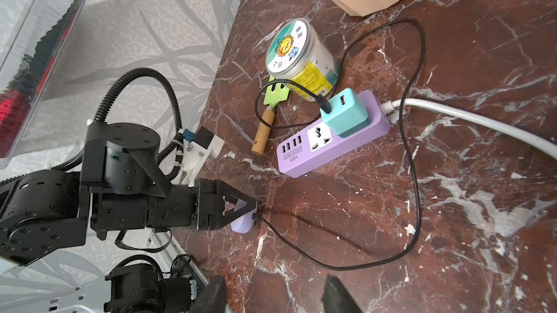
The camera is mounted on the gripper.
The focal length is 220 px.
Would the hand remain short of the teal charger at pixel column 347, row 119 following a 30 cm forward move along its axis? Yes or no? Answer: No
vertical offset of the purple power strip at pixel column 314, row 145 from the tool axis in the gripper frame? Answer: Down by 3.8 cm
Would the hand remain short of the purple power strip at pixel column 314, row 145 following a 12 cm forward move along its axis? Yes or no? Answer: Yes
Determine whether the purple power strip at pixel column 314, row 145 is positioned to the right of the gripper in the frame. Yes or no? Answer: Yes
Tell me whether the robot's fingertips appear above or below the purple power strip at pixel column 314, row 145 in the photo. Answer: Below
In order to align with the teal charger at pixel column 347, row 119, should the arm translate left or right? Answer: right
